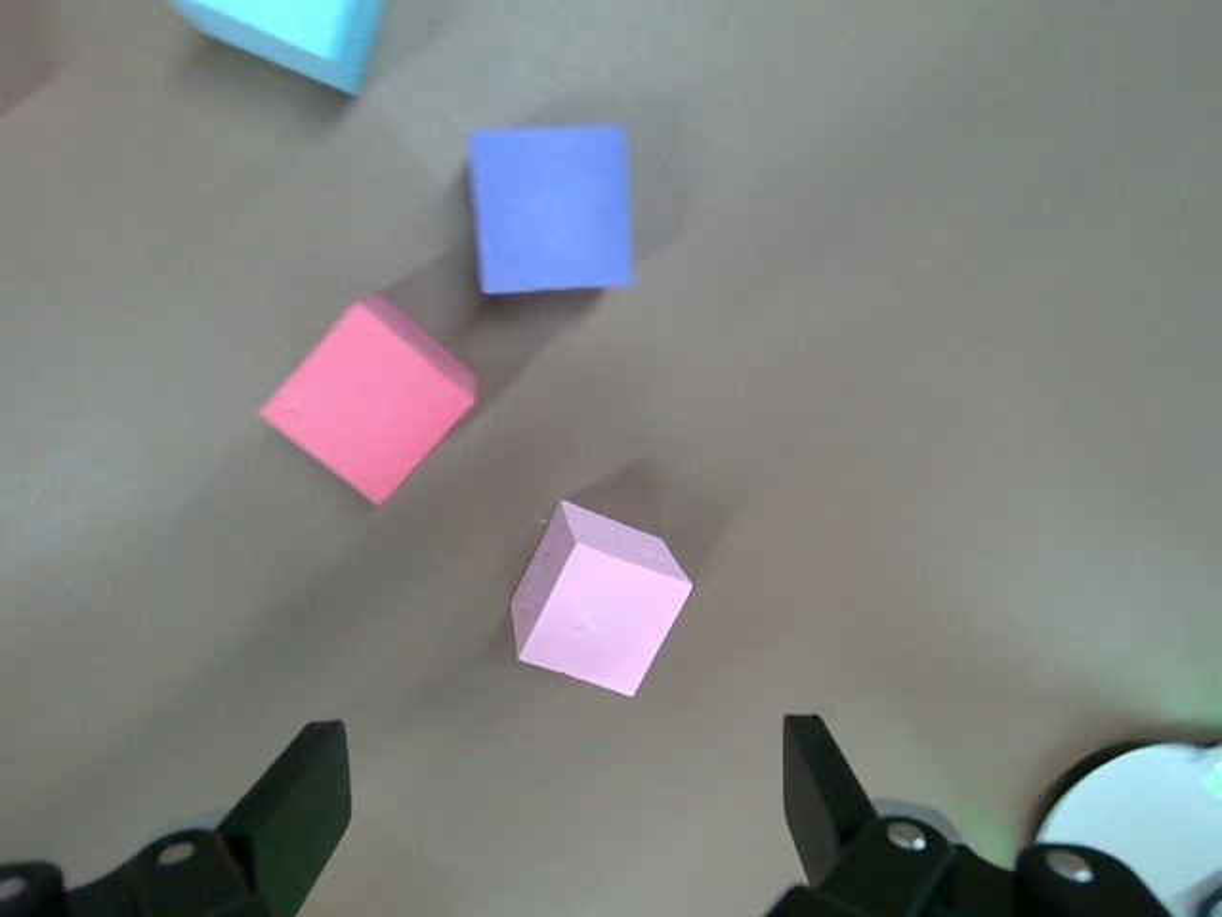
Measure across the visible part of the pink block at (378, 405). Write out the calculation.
Real span ≈ 5.9 cm
Edge pixels: (315, 350), (430, 450)
Span in the image = √((430 − 315)² + (450 − 350)²) = 152 px
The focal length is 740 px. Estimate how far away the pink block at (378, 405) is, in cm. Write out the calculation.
Depth = focal length × real span ÷ span in the image = 740 × 5.9 ÷ 152 = 28.7 cm
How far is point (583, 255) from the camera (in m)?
0.289
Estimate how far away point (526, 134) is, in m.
0.274
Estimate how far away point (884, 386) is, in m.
0.390
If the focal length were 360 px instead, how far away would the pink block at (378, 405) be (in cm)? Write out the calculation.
Depth = focal length × real span ÷ span in the image = 360 × 5.9 ÷ 152 = 14.0 cm
